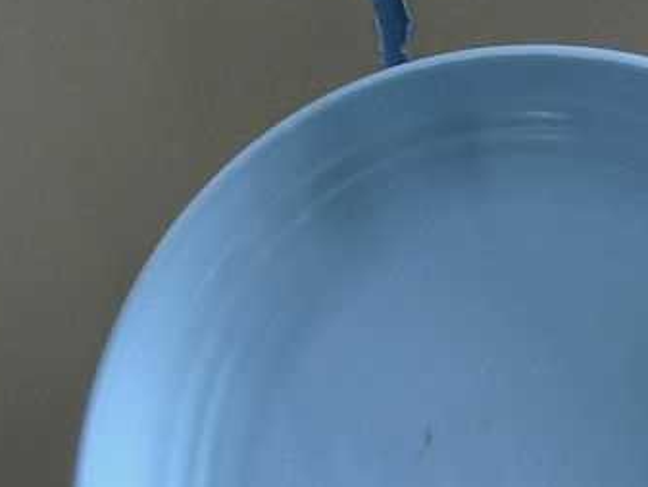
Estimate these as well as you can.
**Along the viewing direction, how far away is the point at 268,189?
A: 216 millimeters B: 318 millimeters**
A

**How far does the point at 343,97 lie from the point of view of this shot?
A: 642 millimeters B: 361 millimeters C: 203 millimeters D: 114 millimeters**
C

**i need the depth for the point at 516,322
A: 205 millimeters B: 126 millimeters**
A

**depth of the point at 152,99
A: 258 millimeters B: 165 millimeters**
A

**Depth of the point at 250,382 from the viewer?
A: 714 millimeters B: 226 millimeters C: 402 millimeters**
B

**What's the depth of the point at 575,97 in this frame?
A: 354 millimeters B: 190 millimeters C: 102 millimeters**
B

**Give the depth of the point at 339,272 relative to the camera.
A: 352 millimeters B: 221 millimeters**
B

**How long would a straight line from the point at 268,189 to the point at 575,97 be?
A: 18 millimeters B: 76 millimeters C: 156 millimeters D: 36 millimeters**
B

